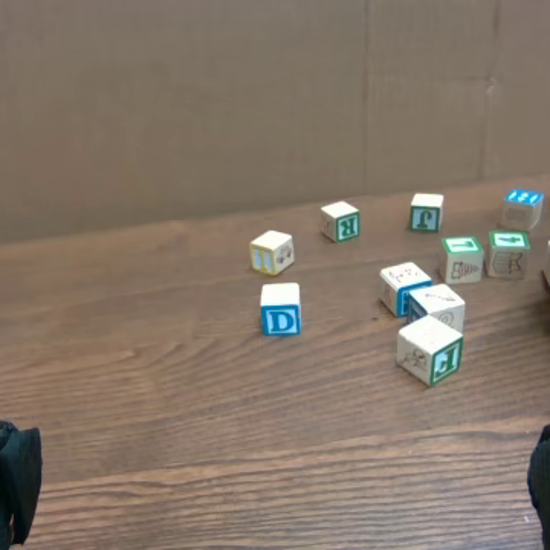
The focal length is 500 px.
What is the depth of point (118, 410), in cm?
34.2
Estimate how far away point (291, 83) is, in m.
0.562
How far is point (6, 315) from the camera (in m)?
0.467
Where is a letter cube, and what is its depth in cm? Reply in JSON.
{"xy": [428, 341], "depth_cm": 32.5}
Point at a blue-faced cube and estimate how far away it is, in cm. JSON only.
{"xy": [405, 277], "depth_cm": 39.4}
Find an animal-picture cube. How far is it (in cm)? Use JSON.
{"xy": [272, 246], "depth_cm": 46.2}
